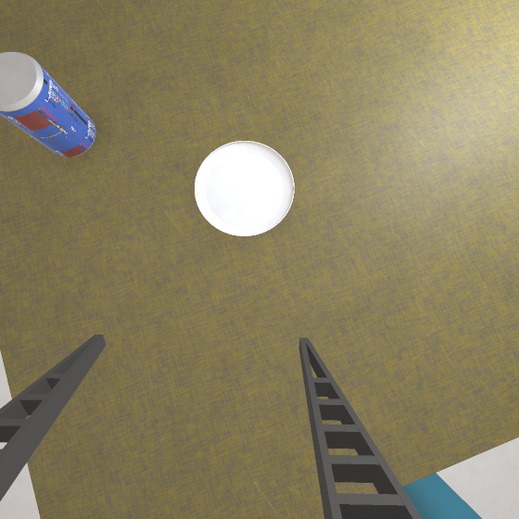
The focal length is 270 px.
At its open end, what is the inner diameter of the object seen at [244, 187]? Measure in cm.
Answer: 14
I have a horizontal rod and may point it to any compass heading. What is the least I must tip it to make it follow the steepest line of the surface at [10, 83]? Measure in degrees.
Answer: 0
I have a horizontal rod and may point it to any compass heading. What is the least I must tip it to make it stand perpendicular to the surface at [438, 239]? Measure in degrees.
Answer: 90
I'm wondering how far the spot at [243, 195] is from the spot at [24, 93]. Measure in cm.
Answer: 27
